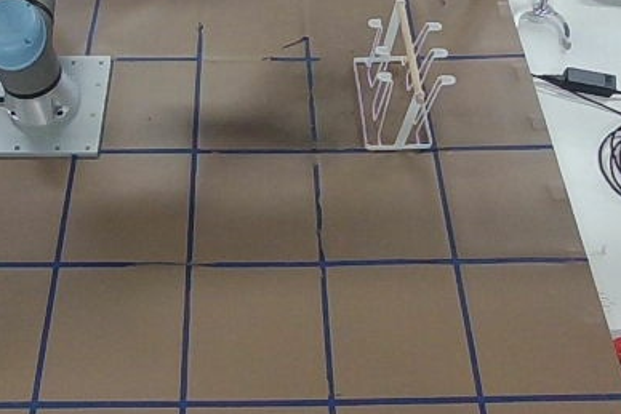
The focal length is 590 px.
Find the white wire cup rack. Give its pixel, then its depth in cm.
(396, 96), 122.7 cm
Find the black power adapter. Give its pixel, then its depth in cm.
(584, 80), 133.4 cm
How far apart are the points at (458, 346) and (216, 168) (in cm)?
54.0
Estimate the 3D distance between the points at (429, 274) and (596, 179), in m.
0.466
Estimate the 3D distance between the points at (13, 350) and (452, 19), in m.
1.136
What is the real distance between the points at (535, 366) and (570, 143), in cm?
53.8
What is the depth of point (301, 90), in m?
1.255
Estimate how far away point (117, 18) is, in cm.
135.6
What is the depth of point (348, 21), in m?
1.355
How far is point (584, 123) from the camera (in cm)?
129.9
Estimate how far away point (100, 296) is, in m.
1.036
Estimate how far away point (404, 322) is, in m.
1.005
